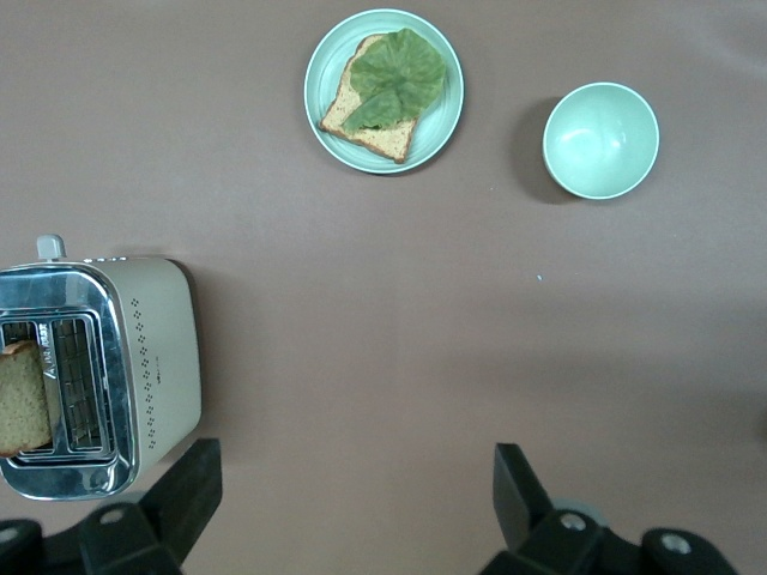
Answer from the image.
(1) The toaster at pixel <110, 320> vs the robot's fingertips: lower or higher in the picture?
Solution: The toaster at pixel <110, 320> is higher in the picture.
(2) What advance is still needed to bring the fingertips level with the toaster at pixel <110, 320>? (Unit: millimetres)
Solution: Around 303 millimetres to go.
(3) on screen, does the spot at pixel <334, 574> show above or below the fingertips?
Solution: In the picture, the spot at pixel <334, 574> is below the fingertips.
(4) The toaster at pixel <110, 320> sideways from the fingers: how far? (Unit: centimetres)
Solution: Something like 27.0 centimetres left.
